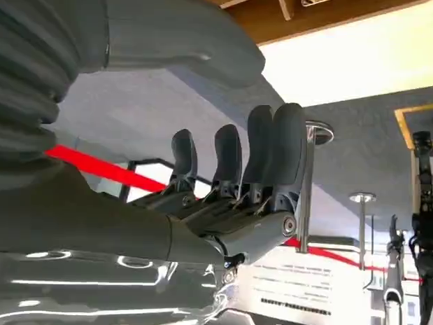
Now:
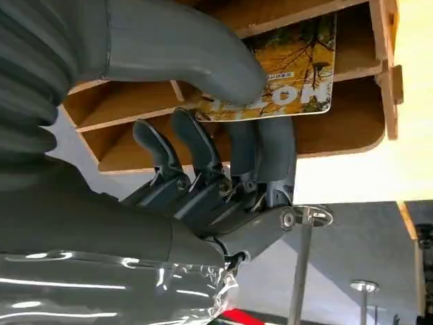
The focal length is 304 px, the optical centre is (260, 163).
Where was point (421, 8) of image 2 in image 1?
out of view
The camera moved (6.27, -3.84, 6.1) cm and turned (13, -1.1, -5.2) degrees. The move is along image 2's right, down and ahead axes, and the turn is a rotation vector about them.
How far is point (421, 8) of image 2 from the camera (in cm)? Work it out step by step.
Same point in image 1: out of view, so can't triangulate
Depth by eye ≈ 20.3 cm
